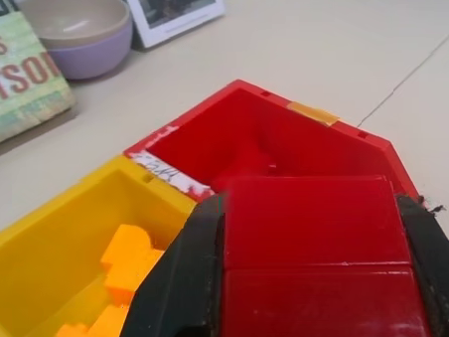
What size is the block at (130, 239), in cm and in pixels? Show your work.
Actual size ≈ 3.0 cm
Edges: (103, 253), (146, 232)
Size in the image = √((146 - 103)² + (253 - 232)²) = 48 px
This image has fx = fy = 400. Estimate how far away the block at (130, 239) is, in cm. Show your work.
Distance from the camera = focal length × actual size / size in the image = 400 × 3.0 / 48 = 25.0 cm
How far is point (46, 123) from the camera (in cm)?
42.4
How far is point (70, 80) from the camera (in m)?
0.48
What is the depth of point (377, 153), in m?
0.26
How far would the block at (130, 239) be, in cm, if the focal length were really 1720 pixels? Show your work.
Distance from the camera = focal length × actual size / size in the image = 1720 × 3.0 / 48 = 107.5 cm
